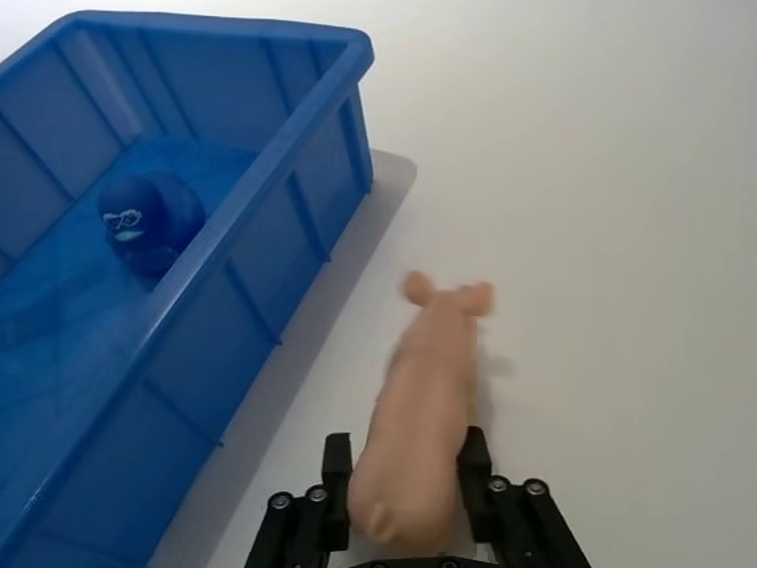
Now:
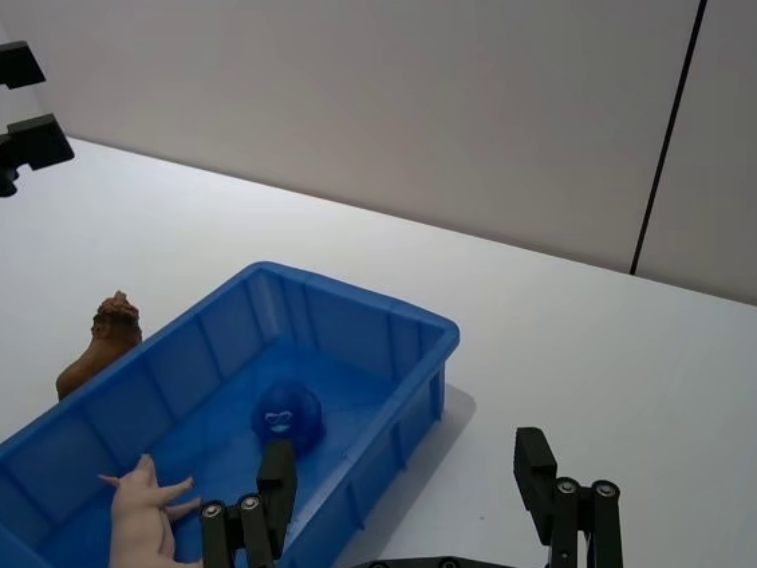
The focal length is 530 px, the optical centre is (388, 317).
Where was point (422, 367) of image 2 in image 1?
[320, 92]
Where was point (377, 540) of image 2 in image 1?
[302, 353]
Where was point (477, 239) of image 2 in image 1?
out of view
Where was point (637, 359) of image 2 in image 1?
[622, 77]
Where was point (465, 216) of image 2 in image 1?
out of view
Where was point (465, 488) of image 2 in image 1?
[414, 268]
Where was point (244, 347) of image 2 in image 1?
[91, 150]
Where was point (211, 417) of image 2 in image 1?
[61, 247]
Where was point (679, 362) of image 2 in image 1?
[678, 70]
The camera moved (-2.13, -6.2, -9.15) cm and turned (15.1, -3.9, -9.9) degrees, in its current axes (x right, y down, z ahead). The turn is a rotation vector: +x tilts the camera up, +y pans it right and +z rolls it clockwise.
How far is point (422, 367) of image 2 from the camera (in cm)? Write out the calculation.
Match in image 1: (320, 92)
Lens distortion: small
With the camera's turn undone = (320, 92) rotated by (-15.1, 3.9, 9.9) degrees = (385, 239)
Shift in y = 239 - 367 = -128 px
Pixels from centre = 239 - 317 = -78 px
Depth = (focal length * move down - pixels from centre * move ahead) / shift = (530 * (-6.2) - (-78) * (-9.15)) / (-128) = (-3286 - 713.7) / (-128) = -3999.7 / (-128) = 31.2 cm
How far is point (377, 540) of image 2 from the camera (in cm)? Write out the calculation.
Match in image 1: (302, 353)
Lens distortion: small
With the camera's turn undone = (302, 353) rotated by (-15.1, 3.9, 9.9) degrees = (318, 484)
Shift in x = 318 - 377 = -59 px
Pixels from centre = 318 - 388 = -70 px
Depth = (focal length * move right - pixels from centre * move ahead) / shift = (530 * (-2.13) - (-70) * (-9.15)) / (-59) = (-1128.9 - 640.5) / (-59) = -1769.4 / (-59) = 30.0 cm
